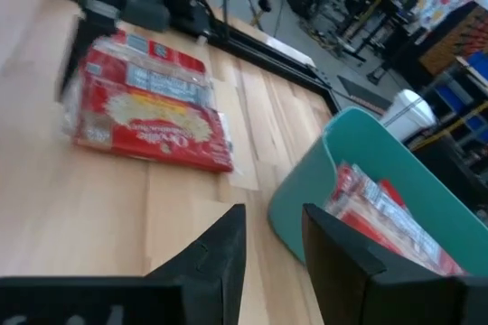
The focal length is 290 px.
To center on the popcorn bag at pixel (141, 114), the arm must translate left.
